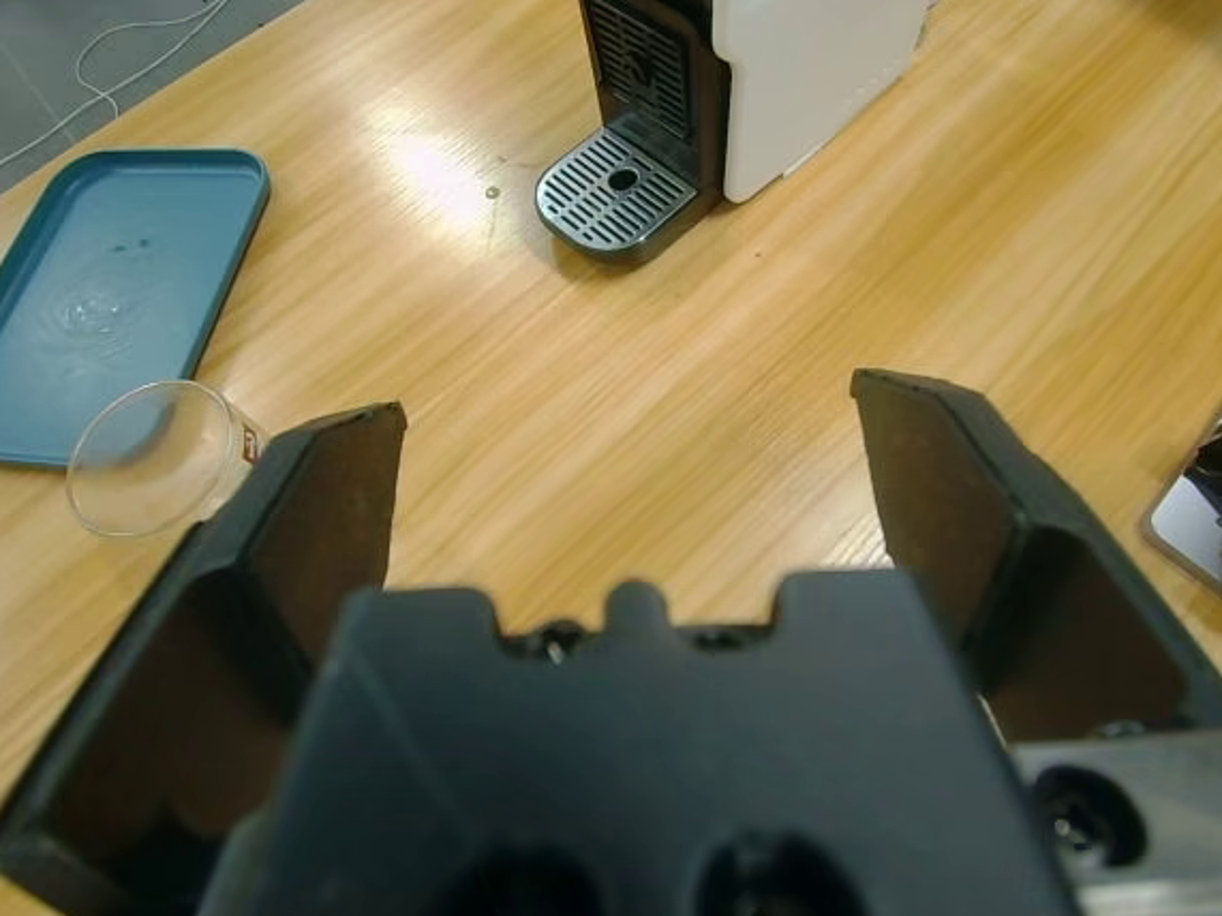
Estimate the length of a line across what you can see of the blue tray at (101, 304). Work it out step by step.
True span ≈ 23.7 cm
Edge pixels: (16, 461), (188, 151)
Apparent span = √((188 - 16)² + (461 - 151)²) = 355 px
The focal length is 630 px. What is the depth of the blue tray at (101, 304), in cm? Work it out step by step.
Depth = focal length × true span / apparent span = 630 × 23.7 / 355 = 42.1 cm
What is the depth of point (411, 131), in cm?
44.9
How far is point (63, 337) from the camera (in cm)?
39.8
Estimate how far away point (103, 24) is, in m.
1.840
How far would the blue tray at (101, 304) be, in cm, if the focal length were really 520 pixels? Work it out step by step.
Depth = focal length × true span / apparent span = 520 × 23.7 / 355 = 34.7 cm
